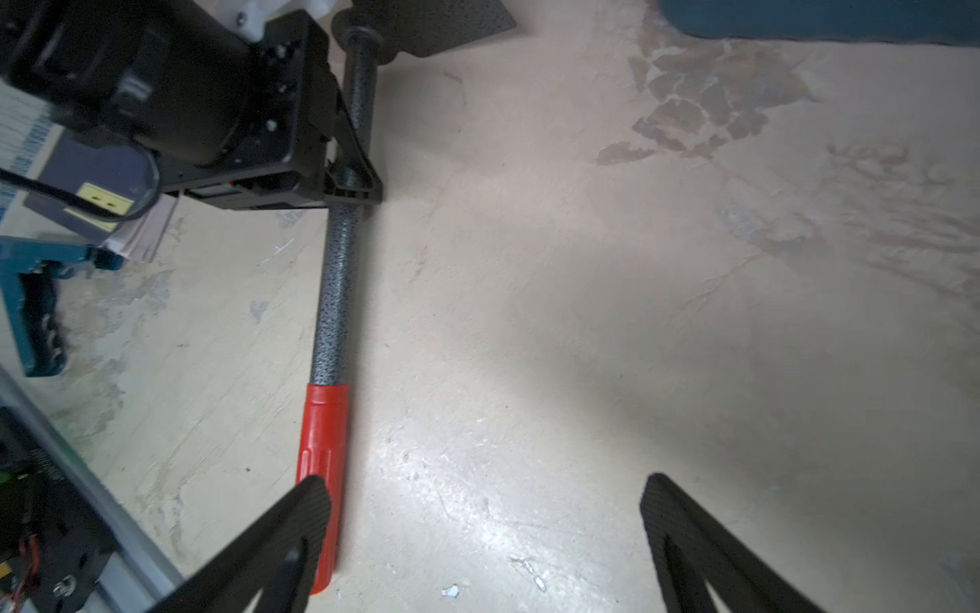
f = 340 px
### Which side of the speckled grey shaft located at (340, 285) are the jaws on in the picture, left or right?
right

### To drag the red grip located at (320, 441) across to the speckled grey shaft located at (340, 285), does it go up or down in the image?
up

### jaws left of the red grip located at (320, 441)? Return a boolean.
false

